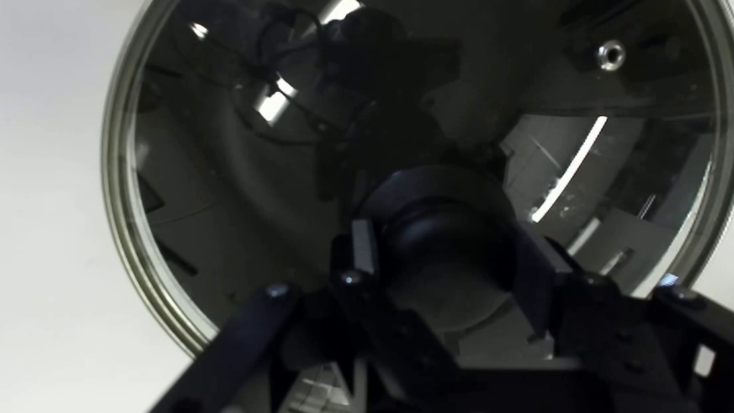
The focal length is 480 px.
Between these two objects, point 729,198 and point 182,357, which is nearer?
point 729,198

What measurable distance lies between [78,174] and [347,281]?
0.256 m

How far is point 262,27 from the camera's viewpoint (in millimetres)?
265

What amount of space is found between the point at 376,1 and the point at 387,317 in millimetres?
214

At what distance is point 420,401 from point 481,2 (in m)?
0.241

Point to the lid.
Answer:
(224, 189)

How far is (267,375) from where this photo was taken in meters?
0.096

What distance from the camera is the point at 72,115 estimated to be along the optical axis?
0.286m

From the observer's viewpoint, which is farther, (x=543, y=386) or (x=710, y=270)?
(x=710, y=270)

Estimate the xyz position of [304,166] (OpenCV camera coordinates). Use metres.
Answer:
(-0.038, -0.024, 0.289)

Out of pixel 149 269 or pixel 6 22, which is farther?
pixel 6 22

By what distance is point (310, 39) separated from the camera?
269 mm

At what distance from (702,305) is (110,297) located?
13.76 inches

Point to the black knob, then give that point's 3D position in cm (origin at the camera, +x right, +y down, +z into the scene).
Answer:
[446,236], at (2.4, 0.9, 14.9)

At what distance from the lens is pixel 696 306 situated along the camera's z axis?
117 millimetres

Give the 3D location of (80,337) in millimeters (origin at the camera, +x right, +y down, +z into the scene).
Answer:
(-214, 98, 357)

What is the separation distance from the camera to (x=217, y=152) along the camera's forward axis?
0.285m

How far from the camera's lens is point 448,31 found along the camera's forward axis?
0.890 ft

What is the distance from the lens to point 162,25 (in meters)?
0.185
